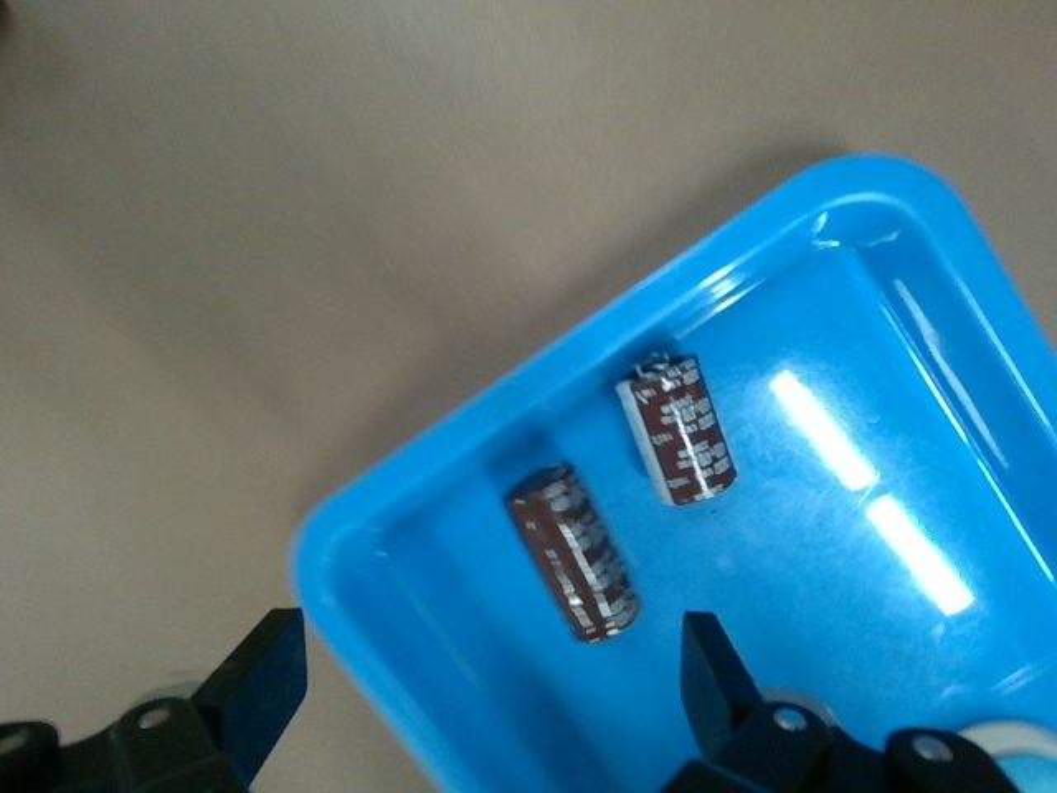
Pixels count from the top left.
What's the minimum gripper opening that fits around the dark brown capacitor seen at (564,532)? ~2.7 centimeters
How far is the tray seen at (876,557) from me, looking through this camera? ~24.1 centimeters
How distant is the tray seen at (876,557) from the dark brown capacitor seen at (564,532)? ~12.2 centimeters
In the real world, how long is the dark brown capacitor seen at (564,532)? ~6.3 centimeters
